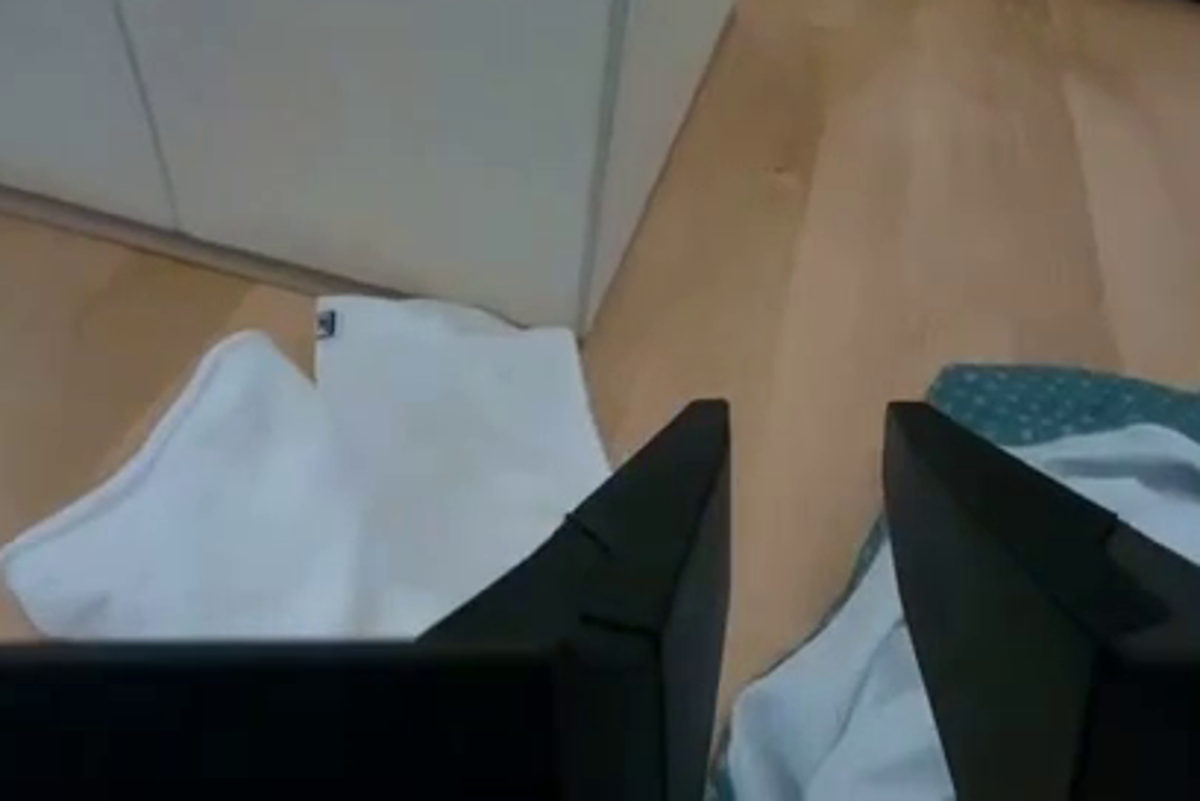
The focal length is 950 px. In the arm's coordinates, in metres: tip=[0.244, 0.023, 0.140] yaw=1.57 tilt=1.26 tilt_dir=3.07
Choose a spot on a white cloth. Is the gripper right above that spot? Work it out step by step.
White cloth: pixel (318, 509)
Going straight down, the gripper lands: below the picture
Error right in the picture ≈ -0.086 m
Error up in the picture ≈ 0.066 m
Picture right, in the arm's axes = (cos(yaw), sin(yaw)) = (cos(1.57), sin(1.57)) = (0.001, 1.000)
Picture up, in the arm's axes = (-sin(yaw), cos(yaw)) = (-1.000, 0.001)
Move = error right × picture right + error up × picture up = -0.086 × (0.001, 1.000) + 0.066 × (-1.000, 0.001) = (-0.066, -0.086) m
Goal = tip + move = (0.244, 0.023) + (-0.066, -0.086) = (0.178, -0.063) m
Distance to move = √((-0.066)² + (-0.086)²) = 0.108 m
Lined up (within 0.02 m)? 0.108 ≥ 0.02, so no
